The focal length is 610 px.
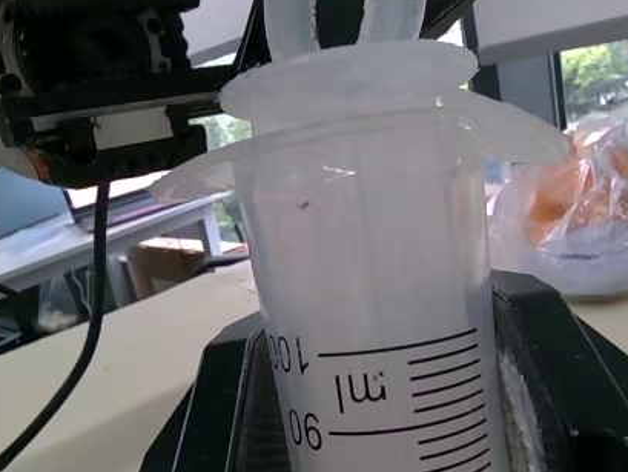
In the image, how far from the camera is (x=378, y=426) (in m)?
0.074

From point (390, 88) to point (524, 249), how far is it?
418 millimetres

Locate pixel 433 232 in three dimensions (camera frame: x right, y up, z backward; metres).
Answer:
(0.015, 0.000, -0.076)

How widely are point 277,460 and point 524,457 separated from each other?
0.031m

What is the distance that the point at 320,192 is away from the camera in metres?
0.075

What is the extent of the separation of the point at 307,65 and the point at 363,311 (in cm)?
3.0

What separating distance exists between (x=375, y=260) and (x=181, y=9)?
97mm

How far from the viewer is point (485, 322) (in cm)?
7.9

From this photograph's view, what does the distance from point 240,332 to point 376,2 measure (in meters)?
0.048

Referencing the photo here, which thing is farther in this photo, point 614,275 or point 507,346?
point 614,275

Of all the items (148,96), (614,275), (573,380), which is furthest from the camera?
(614,275)

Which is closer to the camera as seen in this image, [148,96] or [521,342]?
[521,342]

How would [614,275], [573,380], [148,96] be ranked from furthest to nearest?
[614,275] → [148,96] → [573,380]

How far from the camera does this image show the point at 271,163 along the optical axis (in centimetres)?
7.7

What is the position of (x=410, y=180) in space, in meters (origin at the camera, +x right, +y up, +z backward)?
(0.012, 0.007, -0.075)

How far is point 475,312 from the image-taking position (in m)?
0.078

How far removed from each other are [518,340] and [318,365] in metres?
0.025

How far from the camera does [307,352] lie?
77 millimetres

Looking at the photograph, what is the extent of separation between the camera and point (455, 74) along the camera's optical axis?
0.077m

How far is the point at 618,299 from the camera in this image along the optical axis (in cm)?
41.8

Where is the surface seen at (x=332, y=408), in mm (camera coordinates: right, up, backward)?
(2, -22, -76)

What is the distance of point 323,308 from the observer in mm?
75

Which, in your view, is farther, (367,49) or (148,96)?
(148,96)
